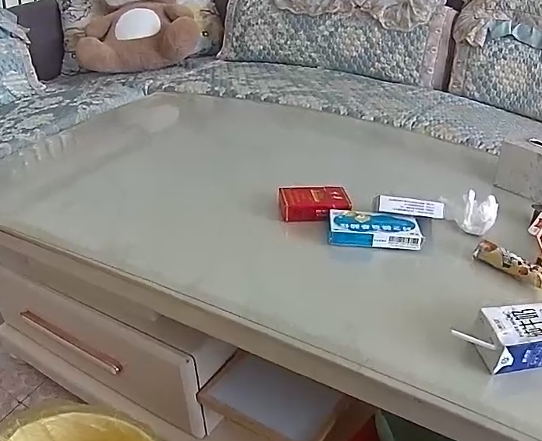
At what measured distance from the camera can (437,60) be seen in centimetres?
164.5

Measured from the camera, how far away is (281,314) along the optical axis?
469mm

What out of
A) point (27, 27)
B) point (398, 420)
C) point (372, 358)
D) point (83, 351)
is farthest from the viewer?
point (27, 27)

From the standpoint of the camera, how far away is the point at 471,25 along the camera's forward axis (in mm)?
1555

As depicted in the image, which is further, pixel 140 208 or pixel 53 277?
pixel 53 277

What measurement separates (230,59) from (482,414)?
1908mm

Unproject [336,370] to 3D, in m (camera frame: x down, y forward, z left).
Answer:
(0.138, 0.430, -0.062)

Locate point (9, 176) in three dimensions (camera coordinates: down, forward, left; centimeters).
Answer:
(-11.3, 83.6, 49.8)

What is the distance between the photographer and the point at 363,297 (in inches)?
19.48

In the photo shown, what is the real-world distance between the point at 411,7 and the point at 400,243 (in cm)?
142.7

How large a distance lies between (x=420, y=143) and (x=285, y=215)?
17.77 inches

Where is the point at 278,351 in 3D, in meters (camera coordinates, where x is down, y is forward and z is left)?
(0.129, 0.460, -0.007)

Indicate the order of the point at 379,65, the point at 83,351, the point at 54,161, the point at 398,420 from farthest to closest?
1. the point at 379,65
2. the point at 54,161
3. the point at 83,351
4. the point at 398,420

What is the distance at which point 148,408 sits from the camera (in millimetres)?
769

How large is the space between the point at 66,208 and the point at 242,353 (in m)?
0.365

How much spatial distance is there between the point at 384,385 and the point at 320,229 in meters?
0.253

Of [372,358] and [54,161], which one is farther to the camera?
[54,161]

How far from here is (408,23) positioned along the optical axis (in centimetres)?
164.8

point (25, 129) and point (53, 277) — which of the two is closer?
point (53, 277)

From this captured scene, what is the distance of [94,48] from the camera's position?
68.65 inches

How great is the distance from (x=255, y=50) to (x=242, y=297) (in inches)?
66.12

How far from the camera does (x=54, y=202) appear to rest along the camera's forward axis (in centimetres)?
71.2

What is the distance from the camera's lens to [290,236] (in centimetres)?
59.9
